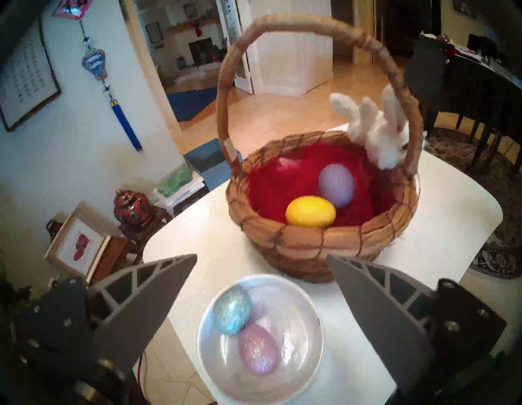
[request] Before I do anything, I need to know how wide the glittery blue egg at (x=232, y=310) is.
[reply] 2.0 inches
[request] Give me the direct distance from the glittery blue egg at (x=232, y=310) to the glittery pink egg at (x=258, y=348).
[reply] 1.9 inches
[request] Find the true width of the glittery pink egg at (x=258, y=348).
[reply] 2.0 inches
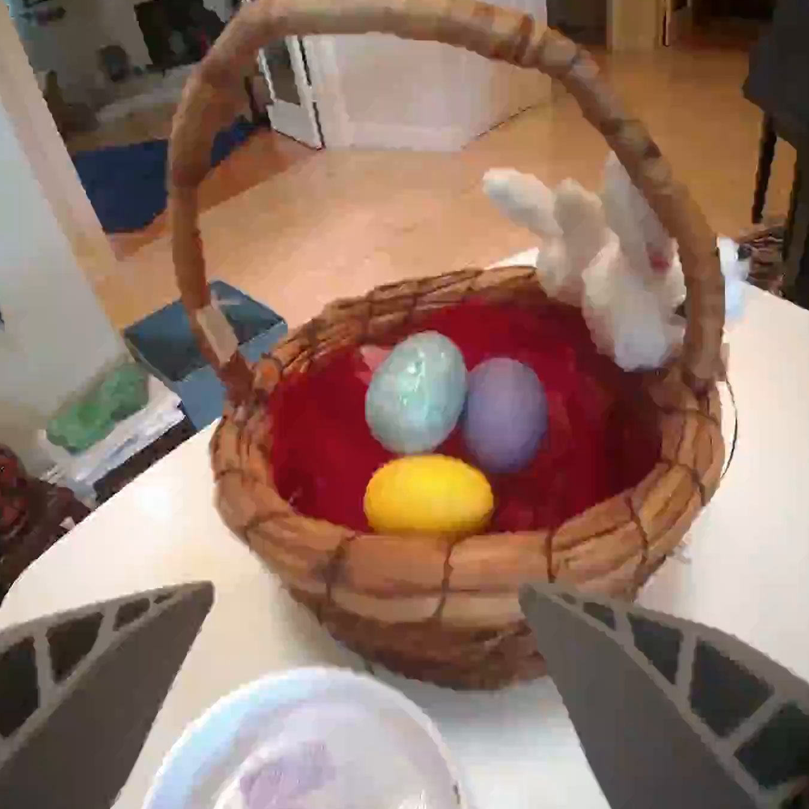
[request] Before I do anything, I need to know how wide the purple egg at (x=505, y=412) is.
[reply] 1.4 inches
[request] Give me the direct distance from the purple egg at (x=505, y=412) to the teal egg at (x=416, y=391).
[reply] 1.6 inches
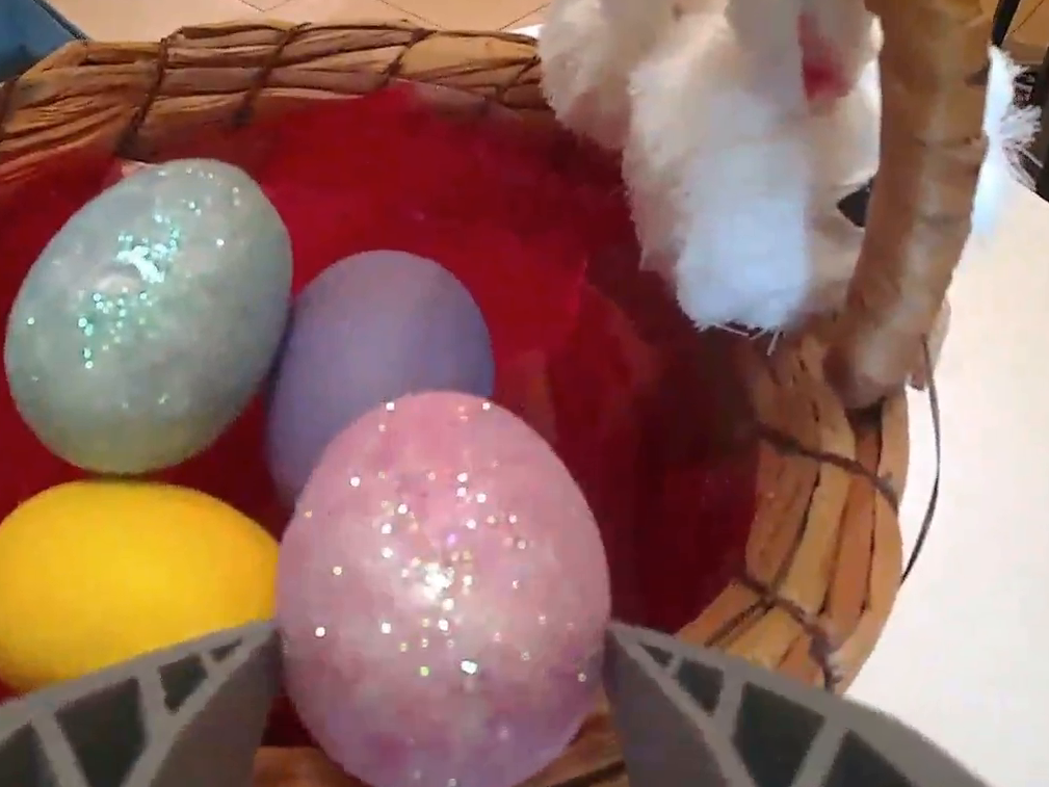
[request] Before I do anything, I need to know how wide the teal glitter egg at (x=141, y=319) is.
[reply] 2.1 inches
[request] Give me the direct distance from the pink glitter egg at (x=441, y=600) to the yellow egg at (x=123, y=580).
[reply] 2.1 inches
